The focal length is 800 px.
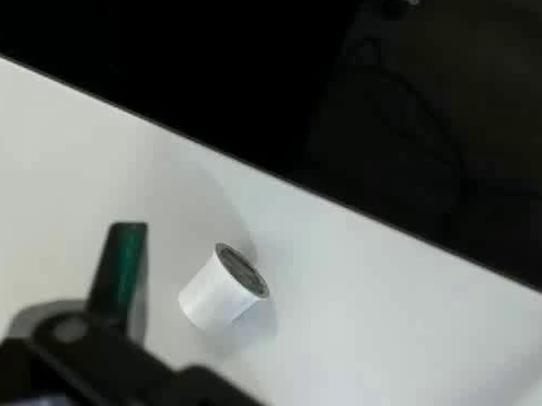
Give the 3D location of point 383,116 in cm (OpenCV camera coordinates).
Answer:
(20.2, -15.7, 146.8)

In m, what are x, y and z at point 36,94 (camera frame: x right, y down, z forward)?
(-0.162, -0.075, 0.543)

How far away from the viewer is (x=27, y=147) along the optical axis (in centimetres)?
54.8

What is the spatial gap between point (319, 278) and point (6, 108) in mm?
249

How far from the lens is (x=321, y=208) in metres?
0.56

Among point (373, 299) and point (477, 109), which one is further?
point (477, 109)

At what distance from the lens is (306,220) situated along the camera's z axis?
1.855ft

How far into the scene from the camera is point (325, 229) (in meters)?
0.57

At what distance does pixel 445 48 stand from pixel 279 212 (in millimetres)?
985

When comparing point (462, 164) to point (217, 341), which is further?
point (462, 164)

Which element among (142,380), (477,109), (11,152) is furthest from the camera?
(477,109)

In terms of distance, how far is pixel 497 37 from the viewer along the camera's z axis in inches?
57.41

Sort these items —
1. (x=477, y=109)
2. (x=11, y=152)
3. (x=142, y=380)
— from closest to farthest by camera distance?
(x=142, y=380)
(x=11, y=152)
(x=477, y=109)

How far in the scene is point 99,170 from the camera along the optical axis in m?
0.55

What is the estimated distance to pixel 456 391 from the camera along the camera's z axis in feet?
1.94

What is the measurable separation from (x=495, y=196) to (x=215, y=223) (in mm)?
1034

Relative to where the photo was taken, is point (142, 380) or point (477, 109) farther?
point (477, 109)

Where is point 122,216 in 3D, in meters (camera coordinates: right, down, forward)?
(-0.105, 0.009, 0.559)

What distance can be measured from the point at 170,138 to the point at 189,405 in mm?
467

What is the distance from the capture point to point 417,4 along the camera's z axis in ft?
4.74

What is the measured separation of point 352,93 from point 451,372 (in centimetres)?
93.0

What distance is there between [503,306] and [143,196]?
264 millimetres

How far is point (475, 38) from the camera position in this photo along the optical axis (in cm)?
145.6
